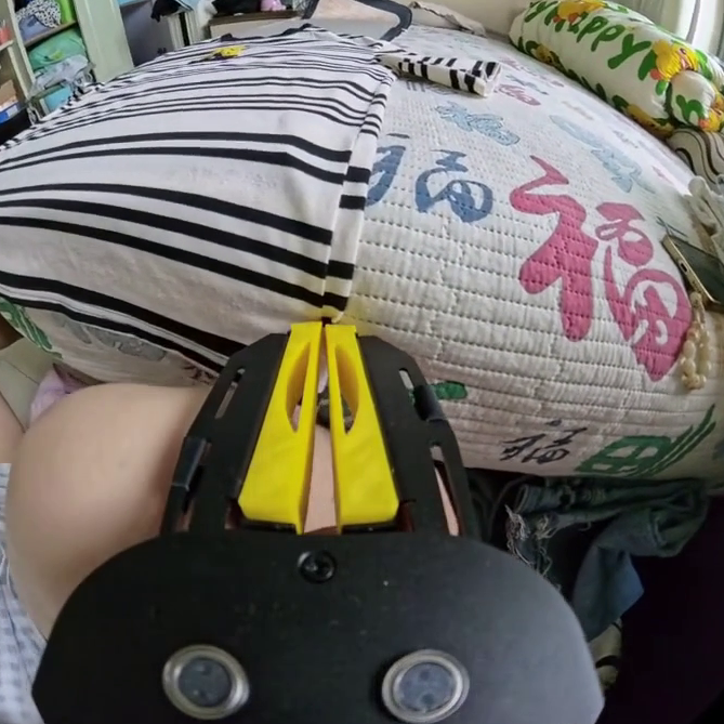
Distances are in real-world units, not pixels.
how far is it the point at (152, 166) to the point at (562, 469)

Approximately 0.404 m

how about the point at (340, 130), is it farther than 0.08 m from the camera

Yes

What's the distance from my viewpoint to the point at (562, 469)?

Approximately 0.237 m

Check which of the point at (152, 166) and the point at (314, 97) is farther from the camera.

The point at (314, 97)

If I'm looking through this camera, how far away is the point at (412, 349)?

Approximately 0.173 m

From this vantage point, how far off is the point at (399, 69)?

Approximately 0.283 m

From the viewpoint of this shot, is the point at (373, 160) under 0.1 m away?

No

